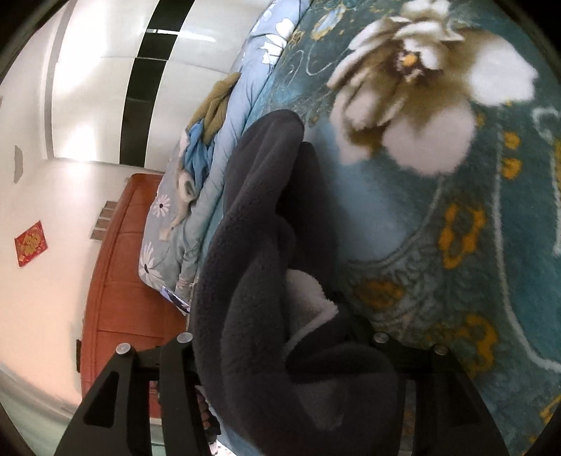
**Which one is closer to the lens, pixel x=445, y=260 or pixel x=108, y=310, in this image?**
Pixel x=445, y=260.

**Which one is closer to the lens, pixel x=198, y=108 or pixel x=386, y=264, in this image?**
Pixel x=386, y=264.

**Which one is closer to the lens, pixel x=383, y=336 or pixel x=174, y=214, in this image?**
Pixel x=383, y=336.

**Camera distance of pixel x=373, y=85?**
Roughly 10.5 cm.

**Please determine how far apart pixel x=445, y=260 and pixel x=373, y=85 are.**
Roughly 11.7 cm.

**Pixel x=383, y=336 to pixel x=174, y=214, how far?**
Roughly 103.0 cm.

